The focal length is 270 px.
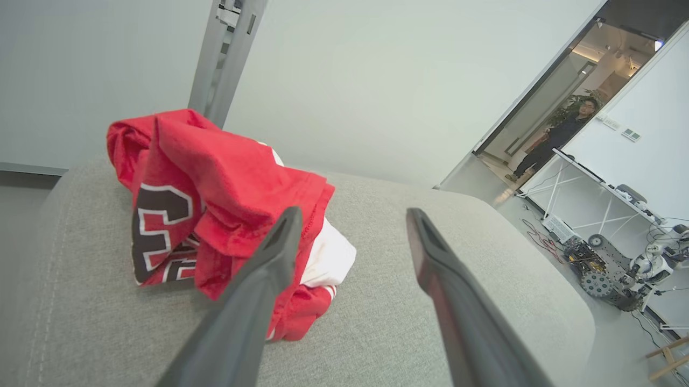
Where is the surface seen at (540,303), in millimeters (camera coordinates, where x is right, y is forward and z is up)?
(407, 532, -231)

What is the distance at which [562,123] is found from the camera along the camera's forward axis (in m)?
3.567

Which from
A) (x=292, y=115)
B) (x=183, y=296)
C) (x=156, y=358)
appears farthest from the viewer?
(x=292, y=115)

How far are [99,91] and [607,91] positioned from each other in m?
4.836

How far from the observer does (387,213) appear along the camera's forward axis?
0.464 metres

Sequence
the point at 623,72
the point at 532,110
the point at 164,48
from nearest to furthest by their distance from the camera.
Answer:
the point at 164,48, the point at 623,72, the point at 532,110

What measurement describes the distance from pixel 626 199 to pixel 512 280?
3063mm

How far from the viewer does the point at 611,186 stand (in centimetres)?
259.2

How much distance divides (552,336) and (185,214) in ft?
2.038

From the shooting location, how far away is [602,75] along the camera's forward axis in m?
3.306

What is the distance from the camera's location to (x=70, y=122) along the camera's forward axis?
48.3 cm

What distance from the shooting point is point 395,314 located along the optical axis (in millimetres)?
294

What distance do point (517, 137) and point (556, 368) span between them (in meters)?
4.480

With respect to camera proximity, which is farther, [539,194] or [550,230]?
[539,194]

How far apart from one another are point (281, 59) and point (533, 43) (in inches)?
33.14

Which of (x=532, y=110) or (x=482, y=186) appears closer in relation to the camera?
(x=482, y=186)

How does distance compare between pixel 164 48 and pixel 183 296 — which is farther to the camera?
pixel 164 48

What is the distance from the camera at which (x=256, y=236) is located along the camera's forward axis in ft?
0.527

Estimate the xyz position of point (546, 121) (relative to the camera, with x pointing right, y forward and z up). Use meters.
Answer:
(3.010, 3.832, 1.059)

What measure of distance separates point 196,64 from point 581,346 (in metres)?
0.975

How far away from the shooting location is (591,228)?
2629 mm

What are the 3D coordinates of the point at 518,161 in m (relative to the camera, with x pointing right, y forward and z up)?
(2.743, 4.095, 0.492)

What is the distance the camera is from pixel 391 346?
26.1 cm
